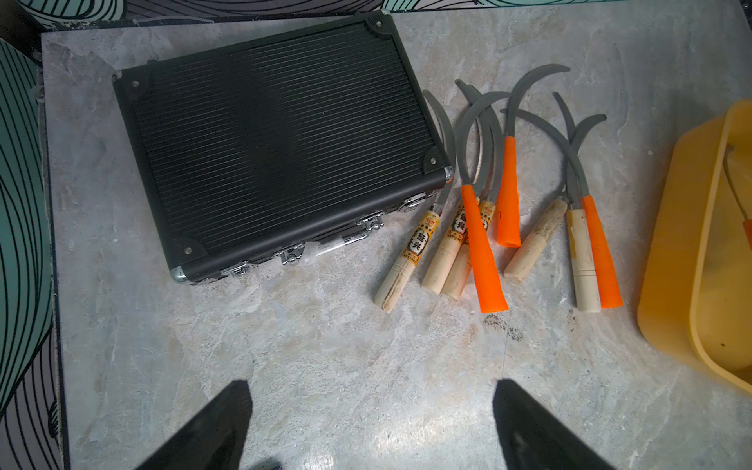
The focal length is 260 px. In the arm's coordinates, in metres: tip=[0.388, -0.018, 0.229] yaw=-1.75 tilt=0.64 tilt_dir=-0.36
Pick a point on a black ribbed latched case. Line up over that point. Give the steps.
Black ribbed latched case: at (283, 134)
Where the gripper would land: (347, 317)
Gap right in the picture: about -0.069 m
Gap up in the picture: about 0.177 m
Picture right, in the arm's axes = (cos(yaw), sin(yaw)) = (cos(-1.75), sin(-1.75)) = (-0.178, -0.984)
Picture up, in the arm's axes = (-sin(yaw), cos(yaw)) = (0.984, -0.178)
Move = gap right * picture right + gap up * picture up = -0.069 * (-0.178, -0.984) + 0.177 * (0.984, -0.178) = (0.186, 0.036) m
Target = tip + move = (0.388, -0.018) + (0.186, 0.036) = (0.574, 0.018) m
Length of the move = sqrt(0.186^2 + 0.036^2) = 0.189 m
Lined up already (within 0.02 m)? 0.189 >= 0.02, so no
